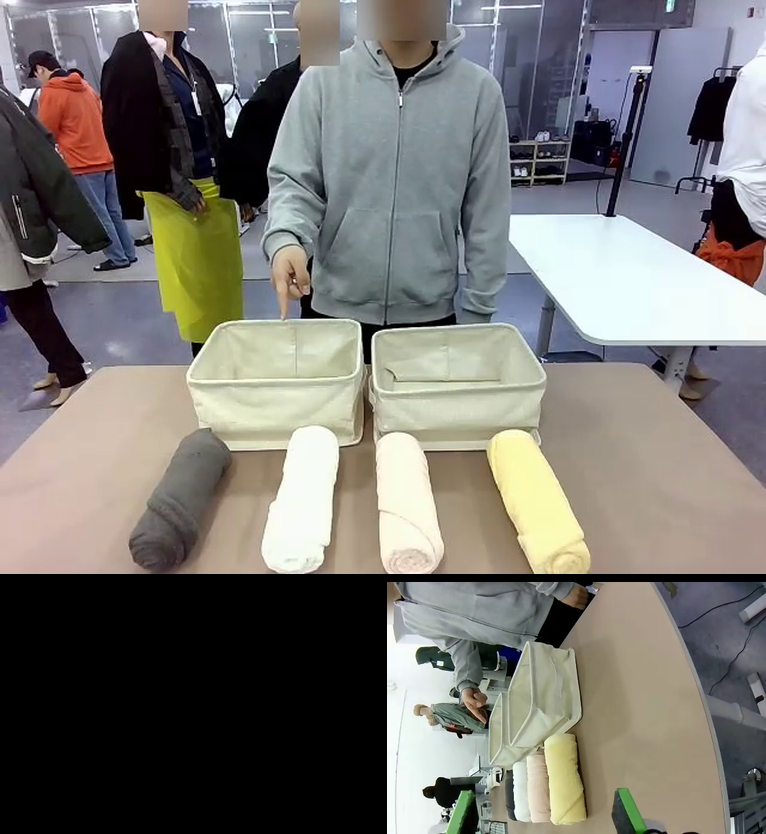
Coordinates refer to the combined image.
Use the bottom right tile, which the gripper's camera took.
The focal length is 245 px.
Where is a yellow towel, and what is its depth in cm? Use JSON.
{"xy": [566, 777], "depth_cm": 54.5}
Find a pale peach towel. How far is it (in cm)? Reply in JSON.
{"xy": [537, 788], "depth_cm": 69.7}
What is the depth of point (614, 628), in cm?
48.6
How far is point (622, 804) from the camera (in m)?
0.117
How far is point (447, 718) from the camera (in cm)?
278.3
